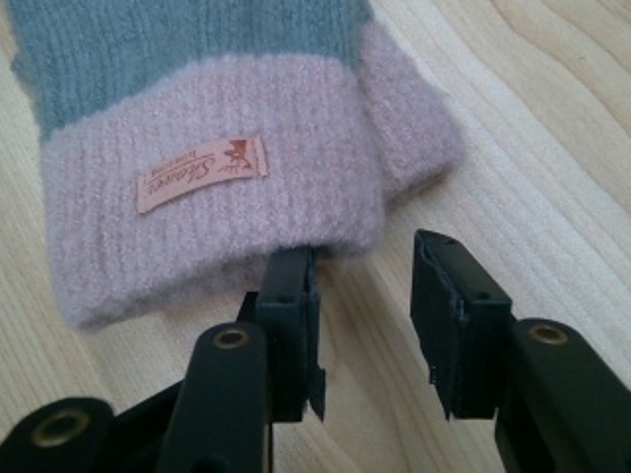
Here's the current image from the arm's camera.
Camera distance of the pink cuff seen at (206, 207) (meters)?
0.10m
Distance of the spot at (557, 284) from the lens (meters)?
0.12m
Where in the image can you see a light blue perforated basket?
light blue perforated basket not found
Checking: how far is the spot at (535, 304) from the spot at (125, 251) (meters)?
0.11m
